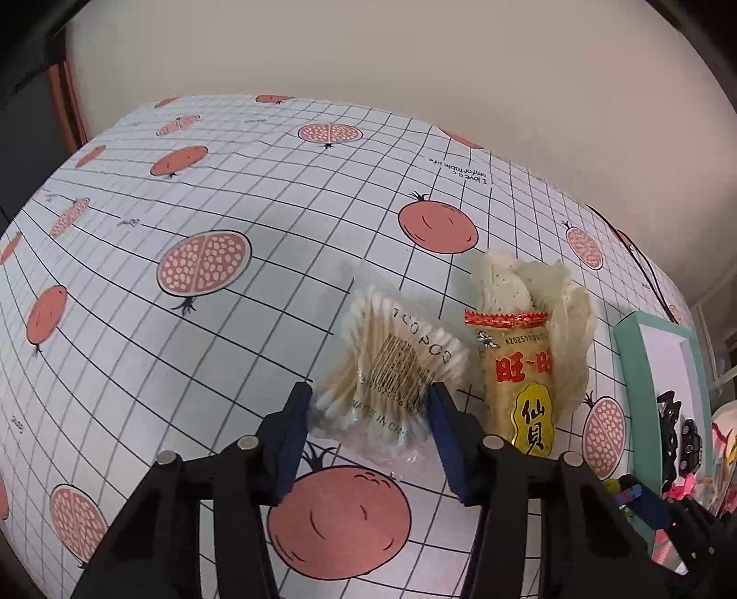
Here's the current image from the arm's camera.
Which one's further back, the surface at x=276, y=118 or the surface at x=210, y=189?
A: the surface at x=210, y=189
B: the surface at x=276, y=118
B

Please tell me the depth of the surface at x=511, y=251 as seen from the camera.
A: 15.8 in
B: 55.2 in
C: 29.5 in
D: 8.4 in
D

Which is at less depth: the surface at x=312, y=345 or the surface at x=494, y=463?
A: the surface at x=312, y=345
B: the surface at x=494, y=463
B

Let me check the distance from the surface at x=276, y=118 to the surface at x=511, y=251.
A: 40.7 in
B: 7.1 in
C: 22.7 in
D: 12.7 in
D

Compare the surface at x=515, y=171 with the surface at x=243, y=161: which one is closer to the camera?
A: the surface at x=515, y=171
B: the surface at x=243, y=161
B

